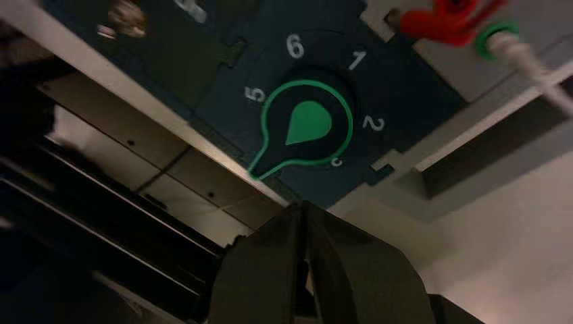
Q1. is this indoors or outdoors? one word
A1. Indoors

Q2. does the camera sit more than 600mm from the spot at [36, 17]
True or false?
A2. false

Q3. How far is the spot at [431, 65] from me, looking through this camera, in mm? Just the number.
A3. 121

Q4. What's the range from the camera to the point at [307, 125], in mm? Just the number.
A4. 128

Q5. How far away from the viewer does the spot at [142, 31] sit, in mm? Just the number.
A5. 146

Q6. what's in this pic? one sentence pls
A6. A dark gripper in front of a tilted board with a green teardrop shape ringed by numbers, with red and green cable plugs at the upper right.

